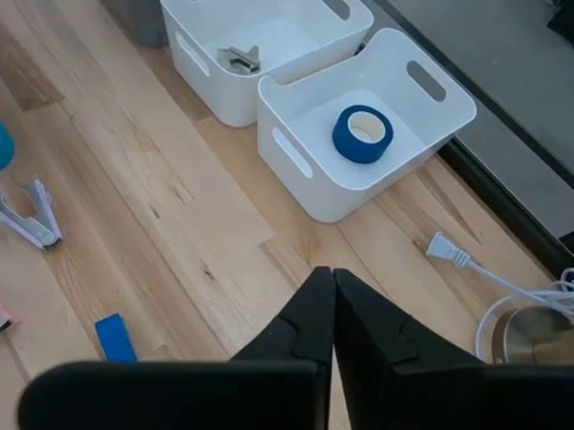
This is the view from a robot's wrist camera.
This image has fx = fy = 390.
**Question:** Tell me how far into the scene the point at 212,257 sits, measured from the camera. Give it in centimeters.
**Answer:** 34.7

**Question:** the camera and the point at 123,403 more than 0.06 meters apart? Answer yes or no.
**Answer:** no

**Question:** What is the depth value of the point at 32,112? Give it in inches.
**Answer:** 14.9

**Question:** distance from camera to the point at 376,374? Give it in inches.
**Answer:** 2.5

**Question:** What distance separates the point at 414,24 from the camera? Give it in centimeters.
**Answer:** 201.0

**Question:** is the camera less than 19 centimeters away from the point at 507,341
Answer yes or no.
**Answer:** no

